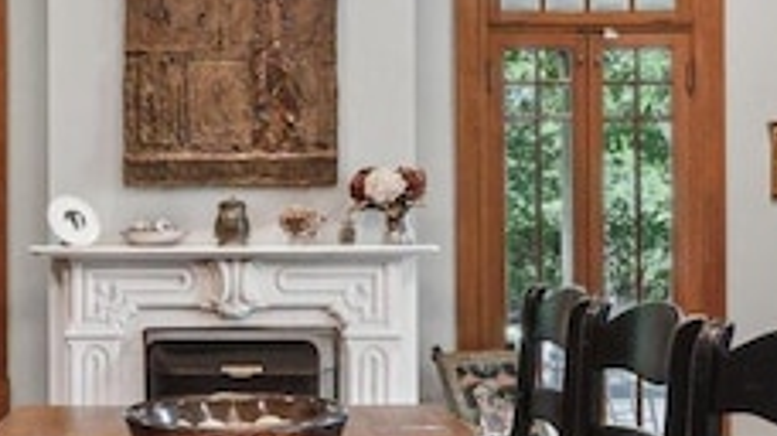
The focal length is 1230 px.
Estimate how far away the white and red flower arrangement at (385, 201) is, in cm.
469.9
